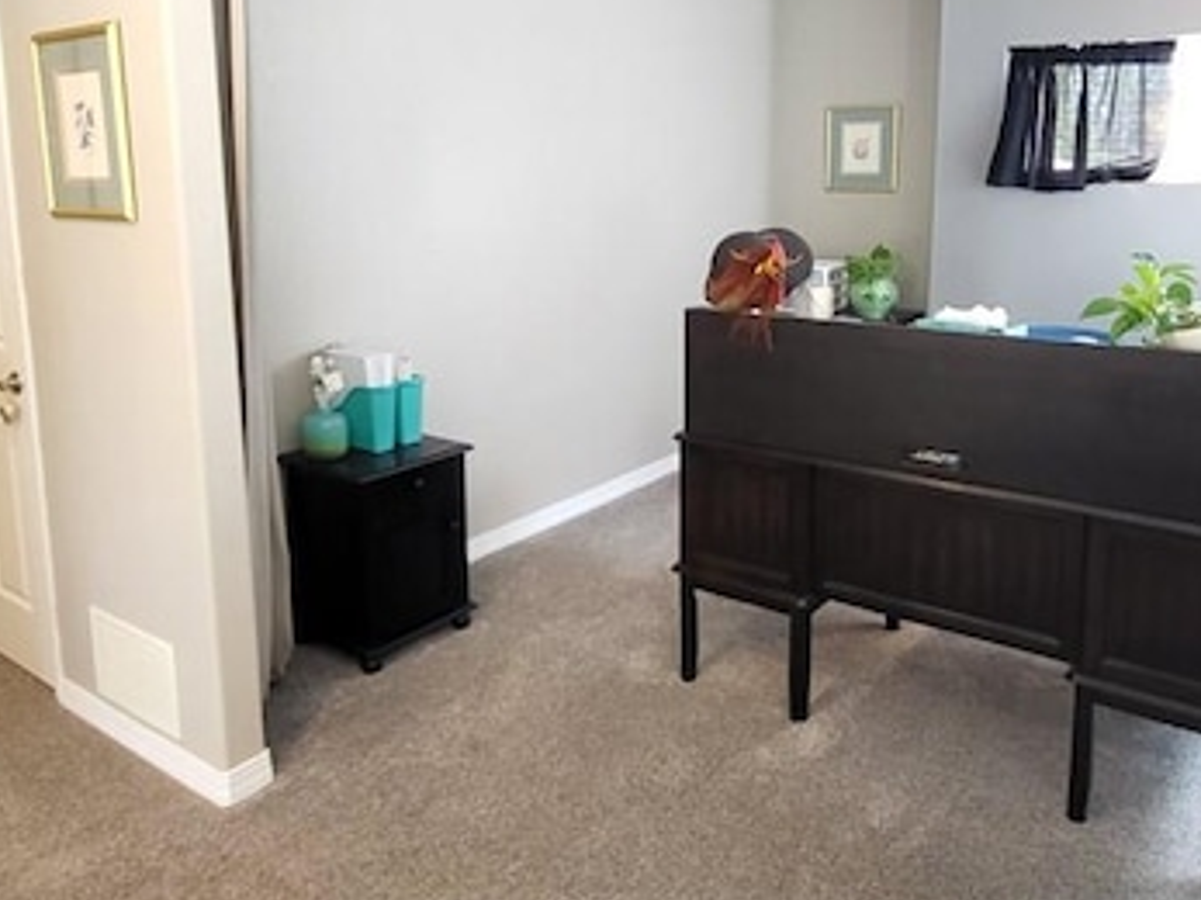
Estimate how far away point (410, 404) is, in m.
3.188
